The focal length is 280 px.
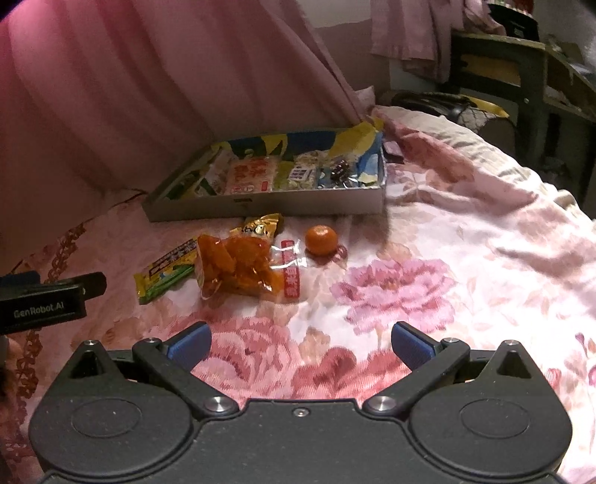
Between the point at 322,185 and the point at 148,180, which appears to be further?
the point at 148,180

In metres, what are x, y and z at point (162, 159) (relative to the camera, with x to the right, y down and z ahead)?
(-0.296, -0.208, 0.519)

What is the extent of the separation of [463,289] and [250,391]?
210 mm

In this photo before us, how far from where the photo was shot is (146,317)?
0.807ft

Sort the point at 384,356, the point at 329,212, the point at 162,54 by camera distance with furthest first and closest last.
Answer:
the point at 162,54, the point at 329,212, the point at 384,356

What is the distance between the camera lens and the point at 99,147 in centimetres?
42.2

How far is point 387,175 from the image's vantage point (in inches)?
15.02

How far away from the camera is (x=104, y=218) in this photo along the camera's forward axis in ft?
1.368

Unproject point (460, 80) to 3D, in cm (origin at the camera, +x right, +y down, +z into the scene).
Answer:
(49.3, -54.7, 62.7)

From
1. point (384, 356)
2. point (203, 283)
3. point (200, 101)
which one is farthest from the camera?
point (200, 101)

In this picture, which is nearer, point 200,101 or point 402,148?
point 402,148

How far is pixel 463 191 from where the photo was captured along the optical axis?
32.3cm

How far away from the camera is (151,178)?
50.4 cm

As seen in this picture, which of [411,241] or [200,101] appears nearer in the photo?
[411,241]

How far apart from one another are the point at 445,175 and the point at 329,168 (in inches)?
6.72

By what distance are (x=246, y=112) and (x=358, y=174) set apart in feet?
0.948

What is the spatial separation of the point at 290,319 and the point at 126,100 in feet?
1.768

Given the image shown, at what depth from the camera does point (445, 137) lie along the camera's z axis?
1.198ft

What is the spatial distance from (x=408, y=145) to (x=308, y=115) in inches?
8.28

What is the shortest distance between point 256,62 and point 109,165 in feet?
1.197

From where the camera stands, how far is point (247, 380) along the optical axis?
0.200m

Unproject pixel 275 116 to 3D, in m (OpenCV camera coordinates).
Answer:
(-0.052, -0.287, 0.517)

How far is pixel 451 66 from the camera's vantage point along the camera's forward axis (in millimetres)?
620
